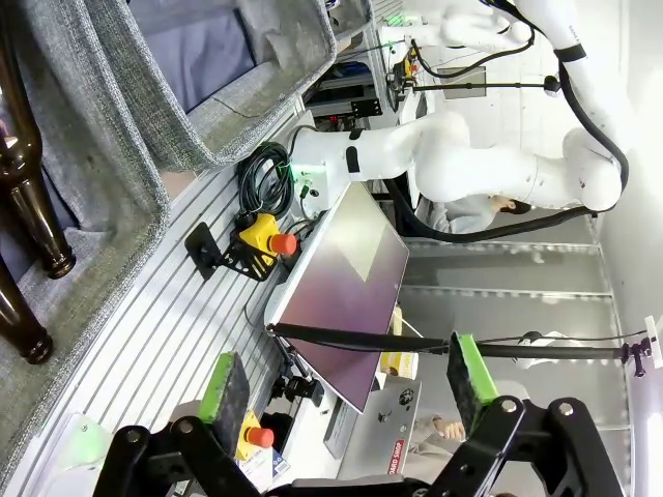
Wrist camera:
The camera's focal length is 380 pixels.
Give an estimate of the distance between point [571, 374] and point [377, 42]. Report lengths in m. Tell me briefly. The segment joining point [571, 374] and point [377, 42] has a length of 2.49 metres.
Quick check: how far is point [409, 393] from point [538, 318], in m? Tell me briefly. The distance separating point [409, 393] and point [538, 318] is roughly 2.25 metres.
distance camera point [545, 57]
Report lengths in m. Tell me briefly. Seen from the camera, point [545, 57] lies at a depth of 2.36 metres.
Judging from the image, how far is point [545, 57] from point [484, 111], in m? Tell me briefly. Between point [545, 57] and point [484, 111], the distance is 0.74 metres.
Looking at this photo, what's the depth of point [484, 111], in m? Tell me briefly. In camera coordinates, point [484, 111] has a depth of 2.89 metres.
